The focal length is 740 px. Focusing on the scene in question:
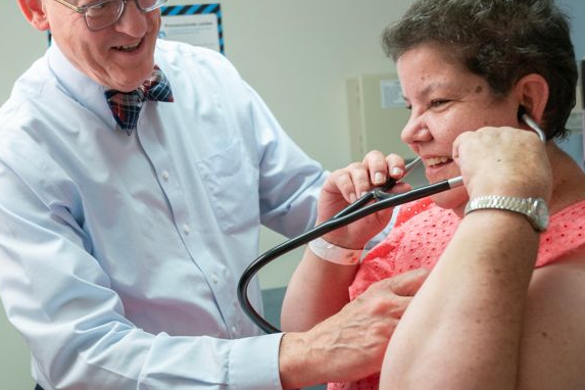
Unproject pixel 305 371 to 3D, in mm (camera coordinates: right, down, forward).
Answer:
(20, 261, 1111)

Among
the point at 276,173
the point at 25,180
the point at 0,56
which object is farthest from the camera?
the point at 0,56

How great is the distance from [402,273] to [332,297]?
16 centimetres

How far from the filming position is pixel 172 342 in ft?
3.81

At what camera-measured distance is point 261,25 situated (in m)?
2.93

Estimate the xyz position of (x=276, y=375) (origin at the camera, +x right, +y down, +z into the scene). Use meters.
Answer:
(-0.02, 0.27, 1.12)

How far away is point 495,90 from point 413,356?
391 millimetres

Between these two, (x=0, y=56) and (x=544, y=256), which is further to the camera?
(x=0, y=56)

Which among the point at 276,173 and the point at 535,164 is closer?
the point at 535,164

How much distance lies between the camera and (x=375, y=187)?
114 cm

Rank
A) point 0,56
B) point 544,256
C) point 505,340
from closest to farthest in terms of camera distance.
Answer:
point 505,340 < point 544,256 < point 0,56

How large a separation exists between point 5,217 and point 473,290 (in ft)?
2.55

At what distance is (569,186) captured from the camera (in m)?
1.02

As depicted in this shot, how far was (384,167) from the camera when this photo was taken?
3.72ft

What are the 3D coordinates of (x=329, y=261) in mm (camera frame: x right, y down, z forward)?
(63, 113, 1260)

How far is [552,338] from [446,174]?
32cm

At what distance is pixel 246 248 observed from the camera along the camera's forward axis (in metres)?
1.50

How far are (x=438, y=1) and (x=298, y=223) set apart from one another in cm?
70

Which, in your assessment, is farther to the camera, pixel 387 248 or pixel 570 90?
pixel 387 248

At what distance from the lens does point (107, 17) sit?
1.25 meters

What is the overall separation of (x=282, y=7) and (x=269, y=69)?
26 cm

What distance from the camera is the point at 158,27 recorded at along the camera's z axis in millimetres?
1348

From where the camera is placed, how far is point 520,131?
2.88 feet
